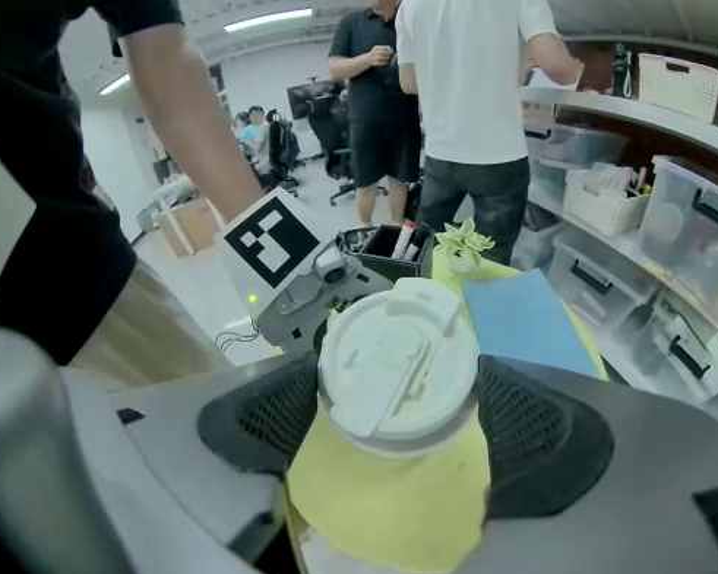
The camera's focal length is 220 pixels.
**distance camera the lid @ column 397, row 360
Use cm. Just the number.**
9.7

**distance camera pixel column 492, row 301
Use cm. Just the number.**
32.3

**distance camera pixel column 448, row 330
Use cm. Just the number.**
10.0

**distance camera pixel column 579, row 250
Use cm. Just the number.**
56.6

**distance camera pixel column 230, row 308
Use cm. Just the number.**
162.1

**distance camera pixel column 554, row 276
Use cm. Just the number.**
72.8

